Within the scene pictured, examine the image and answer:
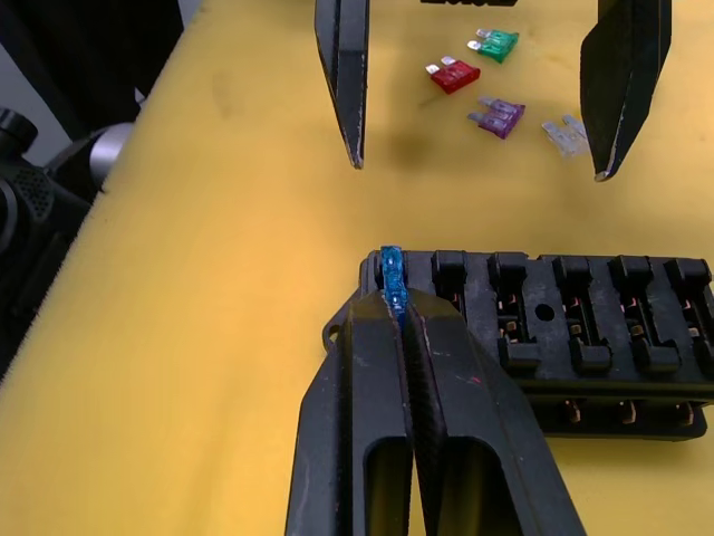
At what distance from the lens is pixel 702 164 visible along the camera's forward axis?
16.9cm

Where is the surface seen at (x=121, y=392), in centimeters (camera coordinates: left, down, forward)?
(6.8, 3.7, 12.6)

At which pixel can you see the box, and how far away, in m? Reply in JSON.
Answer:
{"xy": [536, 331], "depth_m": 0.108}

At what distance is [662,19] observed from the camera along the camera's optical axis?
12.4 centimetres

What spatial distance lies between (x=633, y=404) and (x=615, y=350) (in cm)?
1.8

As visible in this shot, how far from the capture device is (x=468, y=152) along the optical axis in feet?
0.57

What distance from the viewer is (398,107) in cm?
18.5

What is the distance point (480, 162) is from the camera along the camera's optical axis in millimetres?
171

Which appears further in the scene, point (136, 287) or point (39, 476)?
point (136, 287)

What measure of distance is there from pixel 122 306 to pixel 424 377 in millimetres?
112

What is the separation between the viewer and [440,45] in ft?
0.67

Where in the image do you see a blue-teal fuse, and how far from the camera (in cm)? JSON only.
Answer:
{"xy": [393, 277], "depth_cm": 10.7}

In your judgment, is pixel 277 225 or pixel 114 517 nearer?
pixel 114 517

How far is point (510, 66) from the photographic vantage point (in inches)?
7.80

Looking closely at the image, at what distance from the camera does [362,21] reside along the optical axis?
5.01 inches

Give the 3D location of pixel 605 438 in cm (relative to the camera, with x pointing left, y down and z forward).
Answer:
(-6.9, 4.7, 11.7)

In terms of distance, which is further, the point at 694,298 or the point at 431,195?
the point at 431,195

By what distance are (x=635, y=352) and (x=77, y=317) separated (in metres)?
0.16

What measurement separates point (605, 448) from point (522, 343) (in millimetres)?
46
